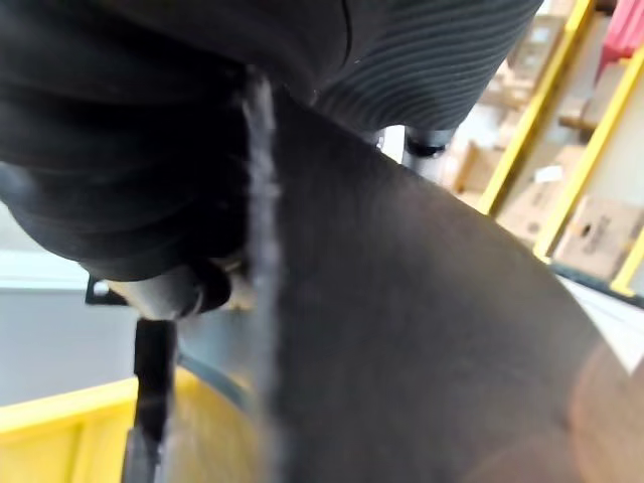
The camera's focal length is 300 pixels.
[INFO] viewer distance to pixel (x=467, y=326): 109mm
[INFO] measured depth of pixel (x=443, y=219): 107mm
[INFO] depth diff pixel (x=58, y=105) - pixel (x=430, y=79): -48mm
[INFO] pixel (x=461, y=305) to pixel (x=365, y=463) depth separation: 30mm
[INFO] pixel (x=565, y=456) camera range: 101mm
